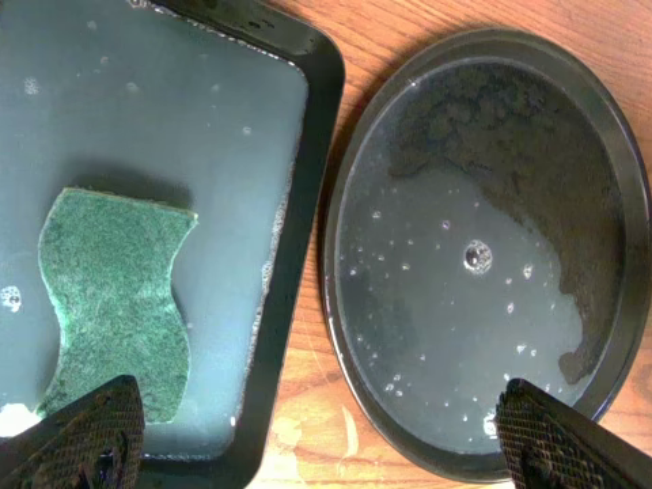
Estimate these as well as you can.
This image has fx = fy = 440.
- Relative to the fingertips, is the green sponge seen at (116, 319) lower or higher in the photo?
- The green sponge seen at (116, 319) is higher in the photo.
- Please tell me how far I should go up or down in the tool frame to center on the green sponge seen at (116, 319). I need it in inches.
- For the arm to point straight at the green sponge seen at (116, 319), its up/down shift in the gripper's frame is 2.3 in down.
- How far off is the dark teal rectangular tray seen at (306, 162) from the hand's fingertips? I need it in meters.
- Around 0.204 m to the dark teal rectangular tray seen at (306, 162).
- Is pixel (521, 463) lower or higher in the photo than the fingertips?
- In the photo, pixel (521, 463) appears lower than the fingertips.
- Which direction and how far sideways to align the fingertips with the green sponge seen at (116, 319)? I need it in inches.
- Roughly 4.1 in left for the green sponge seen at (116, 319).
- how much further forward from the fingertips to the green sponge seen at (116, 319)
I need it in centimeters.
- The green sponge seen at (116, 319) is 11.2 cm ahead.
